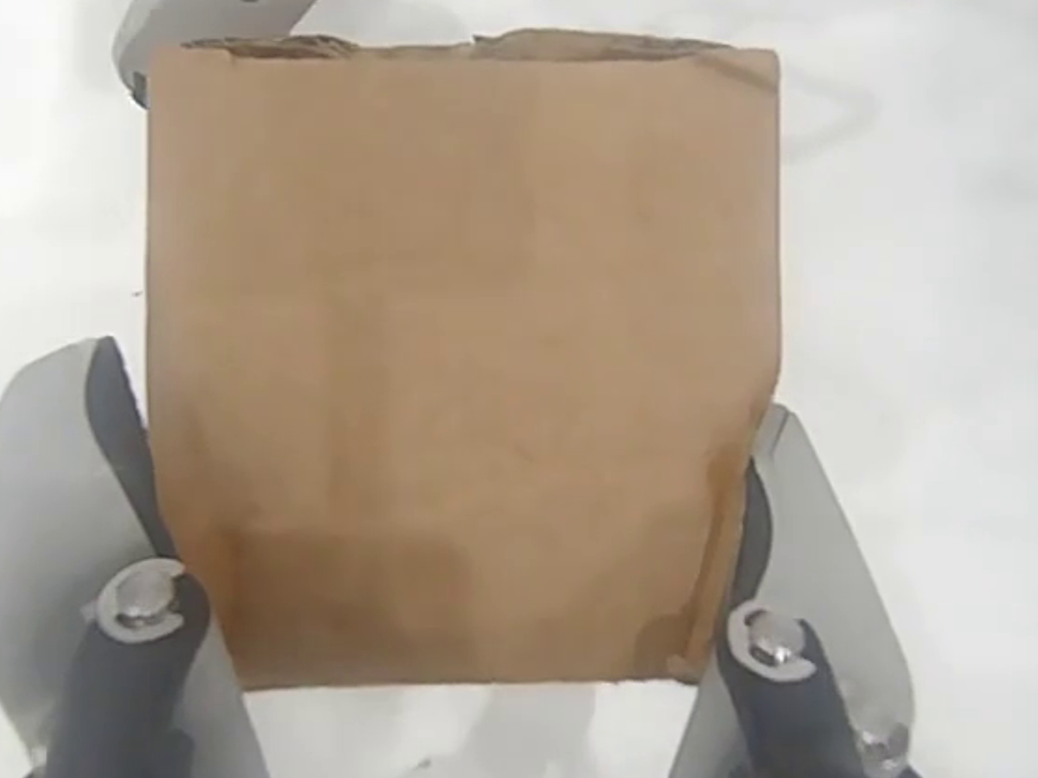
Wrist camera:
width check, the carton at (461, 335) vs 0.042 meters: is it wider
yes
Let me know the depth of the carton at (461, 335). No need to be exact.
0.12 meters
